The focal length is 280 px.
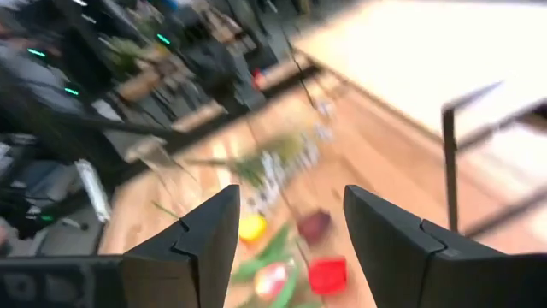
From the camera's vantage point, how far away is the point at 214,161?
60.9 centimetres

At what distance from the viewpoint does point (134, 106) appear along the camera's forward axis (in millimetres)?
1641

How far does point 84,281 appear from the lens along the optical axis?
0.114 ft

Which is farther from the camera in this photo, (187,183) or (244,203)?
(187,183)

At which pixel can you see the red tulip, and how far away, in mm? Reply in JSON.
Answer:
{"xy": [326, 274], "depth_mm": 301}

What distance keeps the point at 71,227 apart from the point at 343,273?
8.996 feet

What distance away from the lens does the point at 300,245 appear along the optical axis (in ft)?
1.208

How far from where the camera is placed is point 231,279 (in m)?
0.373

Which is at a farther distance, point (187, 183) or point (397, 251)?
point (187, 183)

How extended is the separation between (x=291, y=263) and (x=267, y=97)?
443mm

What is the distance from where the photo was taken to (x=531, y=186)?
11.96 inches

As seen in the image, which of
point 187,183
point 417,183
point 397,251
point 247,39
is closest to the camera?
point 397,251

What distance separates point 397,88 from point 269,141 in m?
0.320

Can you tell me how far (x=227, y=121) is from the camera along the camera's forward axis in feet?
2.304

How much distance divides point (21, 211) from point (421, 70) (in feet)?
2.963

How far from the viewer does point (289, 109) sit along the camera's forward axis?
2.084ft

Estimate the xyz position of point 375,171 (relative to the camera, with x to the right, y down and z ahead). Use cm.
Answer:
(15.2, 2.9, 40.7)

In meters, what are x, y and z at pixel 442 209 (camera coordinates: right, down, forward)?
(0.202, 0.068, 0.326)
